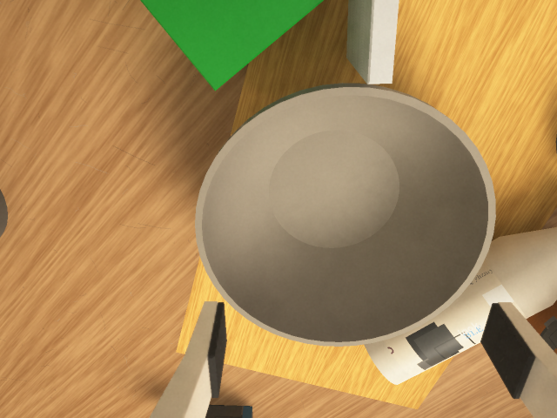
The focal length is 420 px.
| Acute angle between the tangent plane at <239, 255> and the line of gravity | 29° |
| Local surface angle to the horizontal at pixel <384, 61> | 0° |
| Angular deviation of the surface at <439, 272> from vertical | 16° |
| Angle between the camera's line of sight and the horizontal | 63° |
